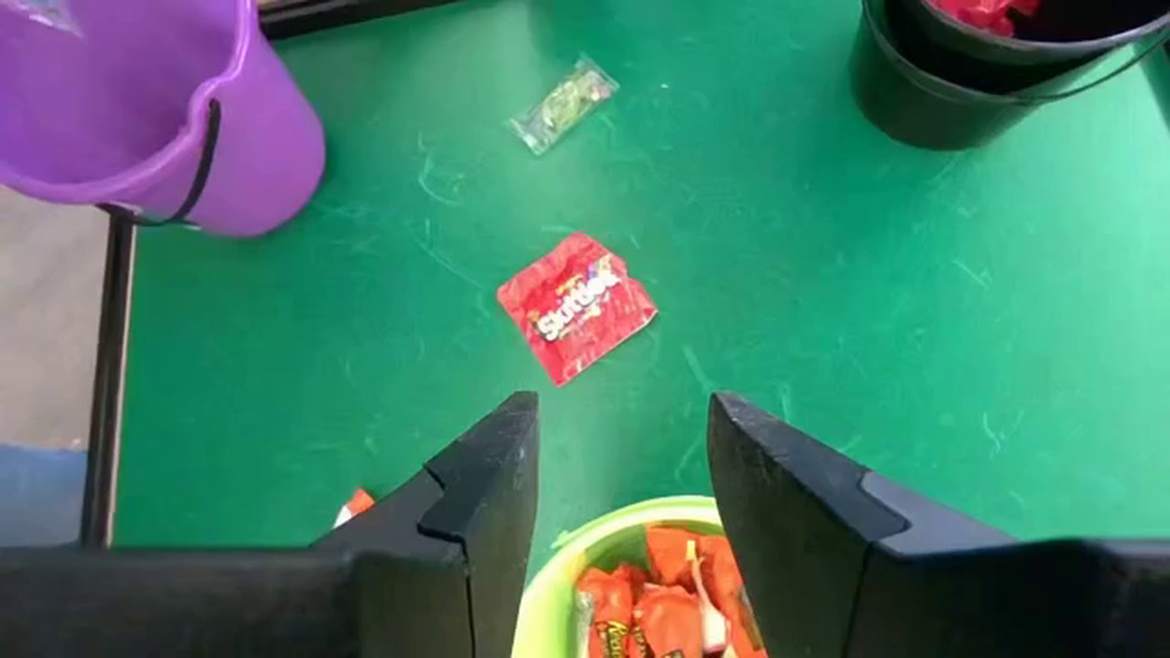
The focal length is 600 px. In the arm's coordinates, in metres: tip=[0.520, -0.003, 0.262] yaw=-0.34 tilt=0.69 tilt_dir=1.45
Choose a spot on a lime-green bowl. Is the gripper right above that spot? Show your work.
Lime-green bowl: at (607, 541)
Spot straight below the gripper: (676, 490)
Gap right in the image ≈ -0.027 m
Gap up in the image ≈ -0.025 m
Image right, in the arm's axes = (cos(yaw), sin(yaw)) = (cos(-0.34), sin(-0.34)) = (0.943, -0.333)
Image up, in the arm's axes = (-sin(yaw), cos(yaw)) = (0.333, 0.943)
Move = gap right × image right + gap up × image up = -0.027 × (0.943, -0.333) + (-0.025) × (0.333, 0.943) = (-0.034, -0.015) m
Target = tip + move = (0.520, -0.003) + (-0.034, -0.015) = (0.486, -0.018) m
Distance to move = √((-0.034)² + (-0.015)²) = 0.037 m
Lined up (within 0.02 m)? 0.037 ≥ 0.02, so no
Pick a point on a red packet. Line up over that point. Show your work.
Red packet: at (578, 307)
Spot straight below the gripper: (676, 490)
Gap right in the image ≈ -0.056 m
Gap up in the image ≈ 0.110 m
Image right, in the arm's axes = (cos(yaw), sin(yaw)) = (cos(-0.34), sin(-0.34)) = (0.943, -0.333)
Image up, in the arm's axes = (-sin(yaw), cos(yaw)) = (0.333, 0.943)
Move = gap right × image right + gap up × image up = -0.056 × (0.943, -0.333) + 0.110 × (0.333, 0.943) = (-0.016, 0.122) m
Target = tip + move = (0.520, -0.003) + (-0.016, 0.122) = (0.504, 0.119) m
Distance to move = √((-0.016)² + 0.122²) = 0.123 m
Lined up before moving (within 0.02 m)? 0.123 ≥ 0.02, so no
